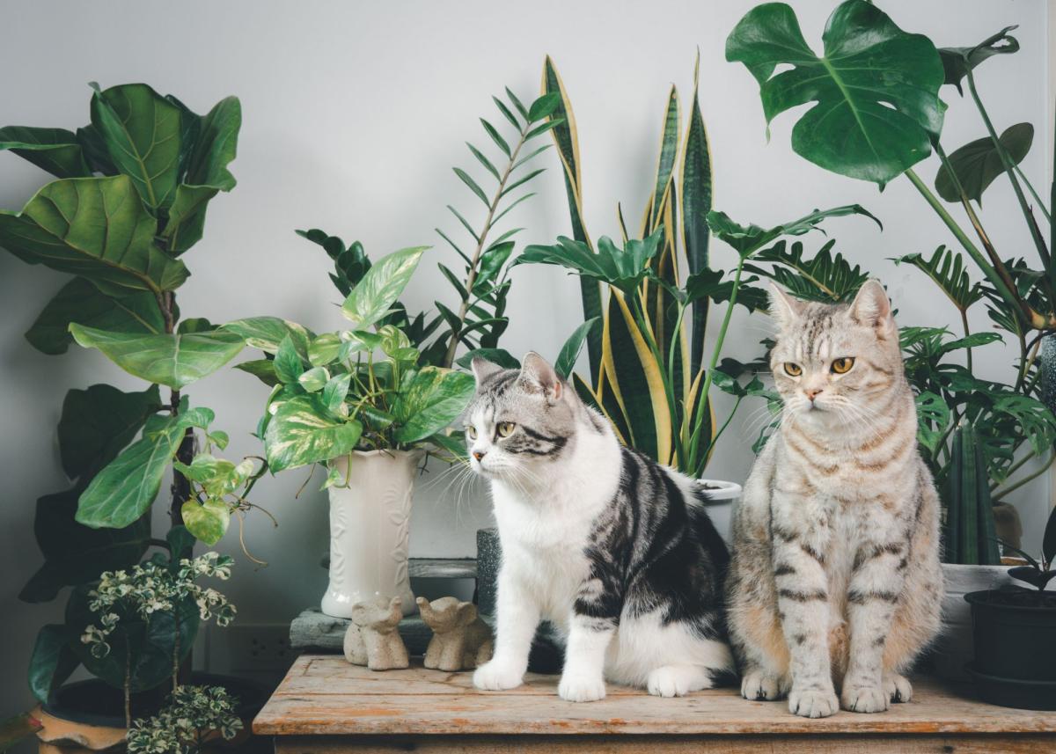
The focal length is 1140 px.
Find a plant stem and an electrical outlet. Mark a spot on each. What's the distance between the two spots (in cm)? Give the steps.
Plant stem: at (480, 248), depth ≈ 141.1 cm
Electrical outlet: at (255, 647), depth ≈ 146.2 cm
Gap in the image plane ≈ 58.1 cm
Depth gap = 146.2 - 141.1 = 5.1 cm
Straight-line distance = √(gap in the image plane² + depth gap²) = √(58.1² + 5.1²) = 58.3 cm
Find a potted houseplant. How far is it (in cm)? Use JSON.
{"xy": [659, 299], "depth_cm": 141.1}
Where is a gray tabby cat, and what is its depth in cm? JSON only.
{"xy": [835, 518], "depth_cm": 104.7}
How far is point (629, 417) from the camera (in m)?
1.369
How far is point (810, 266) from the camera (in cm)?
136.8
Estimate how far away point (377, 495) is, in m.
1.256
